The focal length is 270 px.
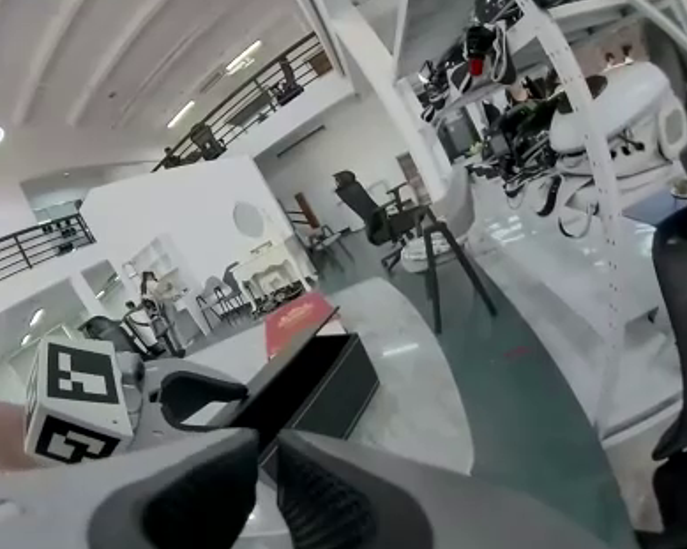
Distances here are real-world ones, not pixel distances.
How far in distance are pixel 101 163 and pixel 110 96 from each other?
6.128 ft

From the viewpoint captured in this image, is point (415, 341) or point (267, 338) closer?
point (415, 341)

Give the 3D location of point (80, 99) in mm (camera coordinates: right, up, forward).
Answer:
(-6036, 4700, 3884)

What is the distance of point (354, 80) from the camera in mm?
3966

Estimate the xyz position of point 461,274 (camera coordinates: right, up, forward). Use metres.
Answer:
(1.020, 0.009, 2.335)

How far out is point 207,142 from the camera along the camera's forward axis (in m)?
5.184

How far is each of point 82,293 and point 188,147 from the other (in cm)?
418.7

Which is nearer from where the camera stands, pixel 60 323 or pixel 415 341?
pixel 415 341

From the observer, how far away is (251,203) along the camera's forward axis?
3.816 m

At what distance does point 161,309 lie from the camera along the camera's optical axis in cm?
372.4

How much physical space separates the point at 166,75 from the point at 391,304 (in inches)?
342.60

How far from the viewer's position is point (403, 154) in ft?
18.628

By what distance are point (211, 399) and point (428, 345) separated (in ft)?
1.100

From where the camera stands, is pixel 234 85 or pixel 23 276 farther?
pixel 234 85

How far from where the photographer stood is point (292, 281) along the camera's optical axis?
12.883ft

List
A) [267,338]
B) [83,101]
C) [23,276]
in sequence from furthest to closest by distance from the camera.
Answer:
[83,101] → [23,276] → [267,338]

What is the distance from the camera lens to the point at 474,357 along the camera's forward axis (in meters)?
1.420

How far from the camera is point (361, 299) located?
0.710m

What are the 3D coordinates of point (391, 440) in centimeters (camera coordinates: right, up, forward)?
(6.5, -19.1, 28.8)

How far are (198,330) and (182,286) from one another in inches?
35.48

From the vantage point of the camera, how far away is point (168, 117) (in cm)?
695.8

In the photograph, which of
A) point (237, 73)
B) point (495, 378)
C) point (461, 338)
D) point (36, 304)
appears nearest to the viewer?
point (495, 378)

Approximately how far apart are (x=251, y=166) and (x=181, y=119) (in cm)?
614.2
